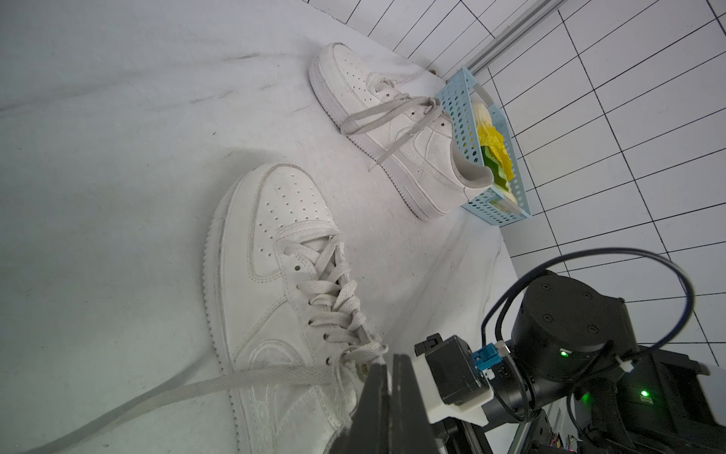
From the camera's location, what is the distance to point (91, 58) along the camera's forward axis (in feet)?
0.609

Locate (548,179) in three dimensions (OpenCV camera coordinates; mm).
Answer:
(399, -106, 589)

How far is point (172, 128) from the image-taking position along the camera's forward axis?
20.8 centimetres

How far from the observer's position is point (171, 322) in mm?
175

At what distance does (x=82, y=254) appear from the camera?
0.511 feet

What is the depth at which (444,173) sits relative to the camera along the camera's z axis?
13.22 inches

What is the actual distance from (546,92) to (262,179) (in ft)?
2.141

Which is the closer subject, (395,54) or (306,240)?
(306,240)

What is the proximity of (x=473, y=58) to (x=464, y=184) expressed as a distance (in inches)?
18.29

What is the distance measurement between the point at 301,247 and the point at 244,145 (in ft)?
0.427

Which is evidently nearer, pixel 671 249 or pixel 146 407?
pixel 146 407

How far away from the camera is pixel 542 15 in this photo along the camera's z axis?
21.62 inches

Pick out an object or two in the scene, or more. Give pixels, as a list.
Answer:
- lace (365,350)

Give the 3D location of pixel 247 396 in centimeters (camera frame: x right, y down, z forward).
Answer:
(-7.8, 9.6, 15.4)

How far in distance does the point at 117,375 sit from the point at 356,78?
0.324 m

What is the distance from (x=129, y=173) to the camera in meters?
0.181

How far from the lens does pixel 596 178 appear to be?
20.90 inches

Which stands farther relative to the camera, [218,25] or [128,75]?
[218,25]
